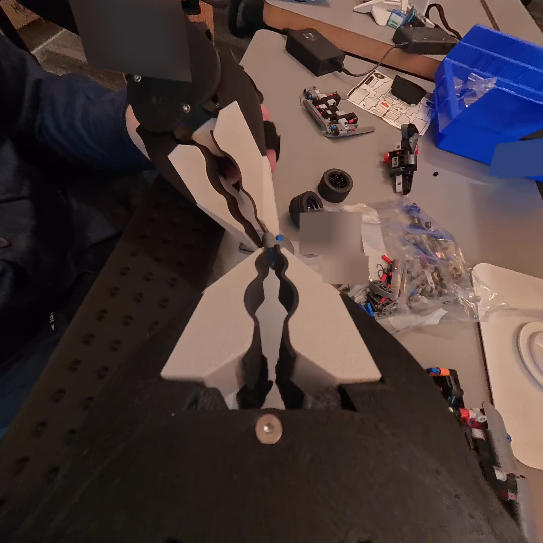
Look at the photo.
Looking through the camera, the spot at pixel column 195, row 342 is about 7.3 cm away.
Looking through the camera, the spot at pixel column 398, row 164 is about 34.3 cm away.
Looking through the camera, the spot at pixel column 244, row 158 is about 16.0 cm away.
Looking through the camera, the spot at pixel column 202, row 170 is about 16.6 cm away.
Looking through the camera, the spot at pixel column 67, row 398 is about 17.3 cm away.
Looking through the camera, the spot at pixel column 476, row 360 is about 25.9 cm away.
